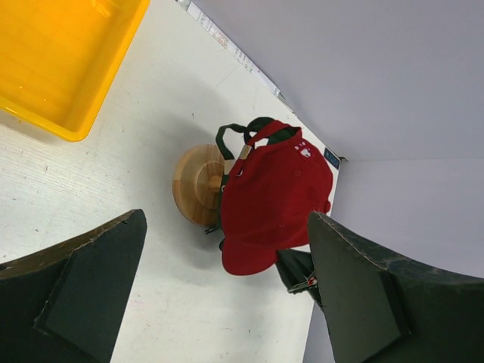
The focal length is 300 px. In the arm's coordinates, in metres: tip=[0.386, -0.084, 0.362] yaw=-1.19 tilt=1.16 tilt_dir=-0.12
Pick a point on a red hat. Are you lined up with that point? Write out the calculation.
Red hat: pixel (280, 181)
Spot straight below the gripper: (37, 205)
Offset right in the picture ≈ 0.206 m
Offset up in the picture ≈ 0.030 m
Picture right, in the arm's axes = (cos(yaw), sin(yaw)) = (cos(-1.19), sin(-1.19)) = (0.372, -0.928)
Picture up, in the arm's axes = (-sin(yaw), cos(yaw)) = (0.928, 0.372)
Move = offset right · picture right + offset up · picture up = 0.206 · (0.372, -0.928) + 0.030 · (0.928, 0.372) = (0.104, -0.180) m
Goal = tip + move = (0.386, -0.084) + (0.104, -0.180) = (0.490, -0.264) m
Length of the move = √(0.104² + (-0.180)²) = 0.208 m
Lined up (within 0.02 m)? 0.208 ≥ 0.02, so no
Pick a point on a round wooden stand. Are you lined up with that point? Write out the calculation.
Round wooden stand: pixel (199, 170)
Spot straight below the gripper: (37, 205)
Offset right in the picture ≈ 0.240 m
Offset up in the picture ≈ 0.059 m
Picture right, in the arm's axes = (cos(yaw), sin(yaw)) = (cos(-1.19), sin(-1.19)) = (0.372, -0.928)
Picture up, in the arm's axes = (-sin(yaw), cos(yaw)) = (0.928, 0.372)
Move = offset right · picture right + offset up · picture up = 0.240 · (0.372, -0.928) + 0.059 · (0.928, 0.372) = (0.144, -0.201) m
Goal = tip + move = (0.386, -0.084) + (0.144, -0.201) = (0.530, -0.285) m
Length of the move = √(0.144² + (-0.201)²) = 0.247 m
Lined up (within 0.02 m)? 0.247 ≥ 0.02, so no
